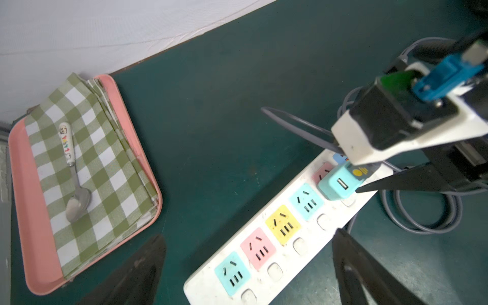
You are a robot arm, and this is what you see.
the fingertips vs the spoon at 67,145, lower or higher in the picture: Lower.
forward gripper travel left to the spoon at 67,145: 213 millimetres.
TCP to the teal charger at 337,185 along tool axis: 84 millimetres.
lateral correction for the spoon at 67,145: Left.
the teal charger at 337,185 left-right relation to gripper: Right.
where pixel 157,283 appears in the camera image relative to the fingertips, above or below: Below.
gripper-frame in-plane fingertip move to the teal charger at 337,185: Right: 104 millimetres and down: 29 millimetres.
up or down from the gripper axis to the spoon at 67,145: Down.
